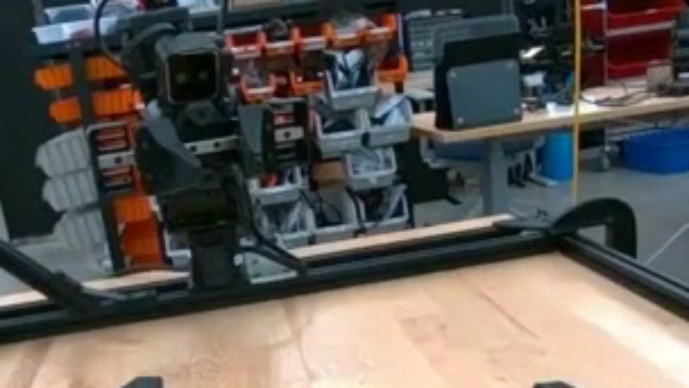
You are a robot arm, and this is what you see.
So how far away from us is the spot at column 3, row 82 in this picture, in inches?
Close to 157.9 in.
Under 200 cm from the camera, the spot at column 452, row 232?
yep
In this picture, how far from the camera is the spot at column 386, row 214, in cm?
That's 230.4 cm.
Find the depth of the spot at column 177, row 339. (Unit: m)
Somewhere near 0.655 m.
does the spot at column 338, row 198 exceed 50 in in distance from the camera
yep
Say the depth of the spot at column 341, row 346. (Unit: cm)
It's 60.1 cm away.
